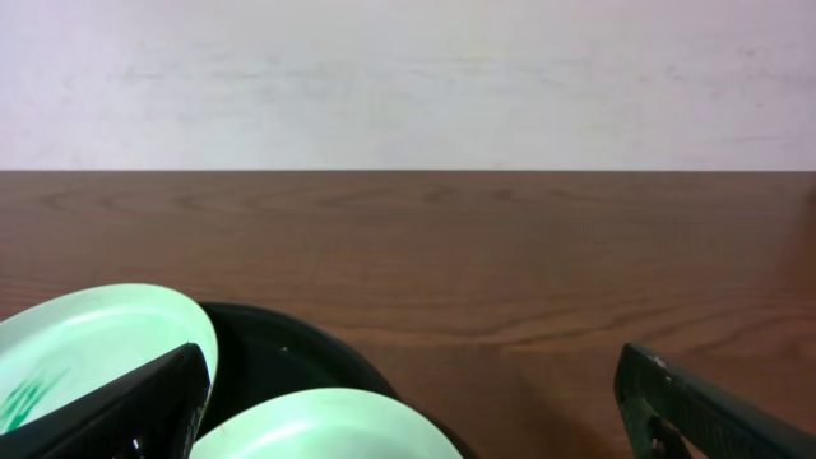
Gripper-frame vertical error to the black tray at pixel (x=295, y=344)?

14.2 cm down.

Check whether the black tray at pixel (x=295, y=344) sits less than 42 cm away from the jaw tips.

Yes.

